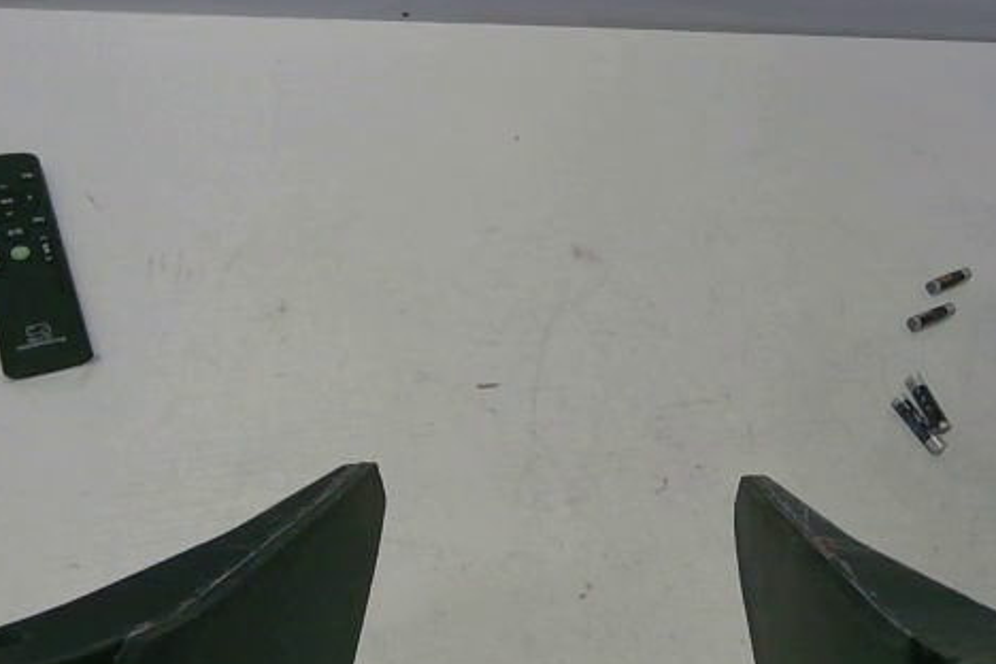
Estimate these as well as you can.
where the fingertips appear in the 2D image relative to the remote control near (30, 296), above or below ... below
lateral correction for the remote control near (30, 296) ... 11.2 inches to the left
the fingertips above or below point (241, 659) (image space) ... above
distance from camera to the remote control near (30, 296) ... 16.9 inches
